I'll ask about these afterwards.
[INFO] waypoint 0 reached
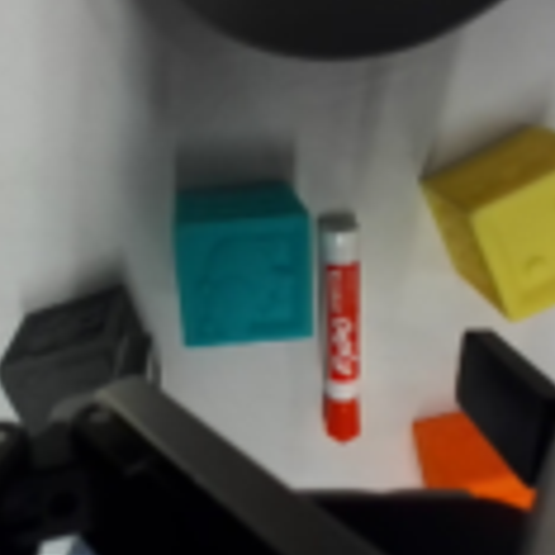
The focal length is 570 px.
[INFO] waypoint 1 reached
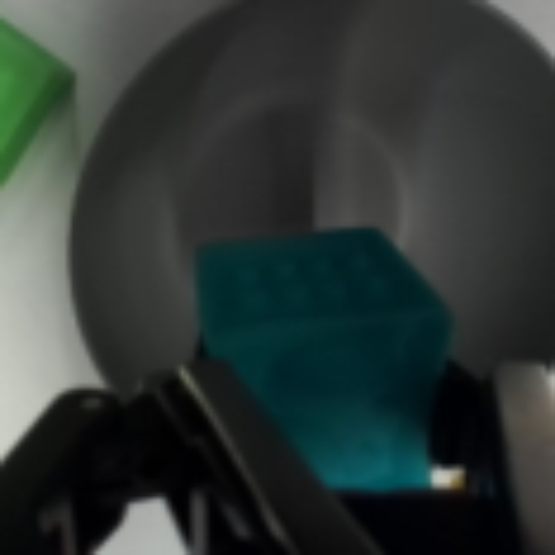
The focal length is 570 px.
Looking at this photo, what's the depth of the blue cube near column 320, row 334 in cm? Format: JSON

{"value_cm": 12.9}

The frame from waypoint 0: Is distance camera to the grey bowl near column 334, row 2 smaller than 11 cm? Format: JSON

{"value": false}

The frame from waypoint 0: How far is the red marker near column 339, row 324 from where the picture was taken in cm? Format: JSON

{"value_cm": 29.7}

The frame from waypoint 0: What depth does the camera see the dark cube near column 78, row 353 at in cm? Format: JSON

{"value_cm": 24.0}

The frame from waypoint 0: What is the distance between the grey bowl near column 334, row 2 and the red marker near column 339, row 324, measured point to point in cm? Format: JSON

{"value_cm": 14.9}

